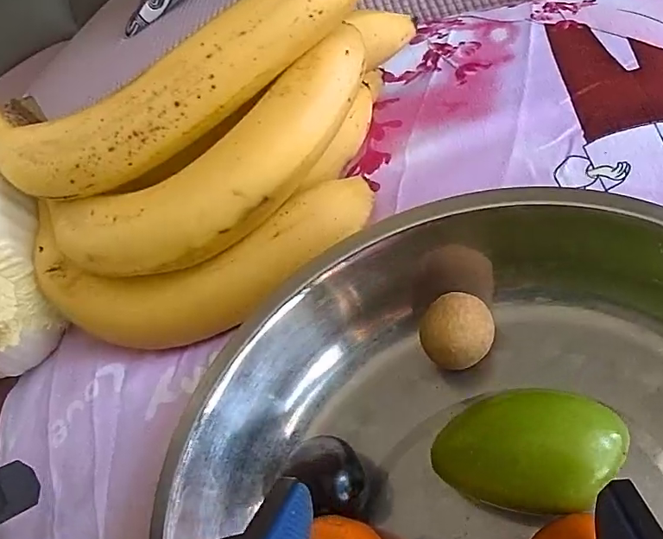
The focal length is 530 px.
Query: depth check: point (51, 332) vs the large green fruit seen at (530, 450), which is farther
Result: Point (51, 332)
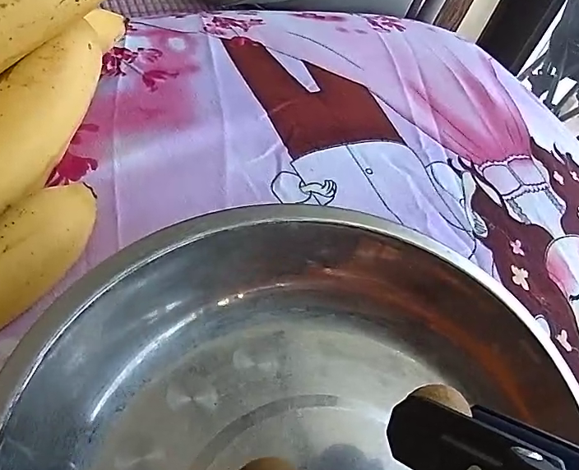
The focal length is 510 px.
Query: depth check: the bowl seen at (56, 371) vs point (293, 247), which is farther
Result: Point (293, 247)
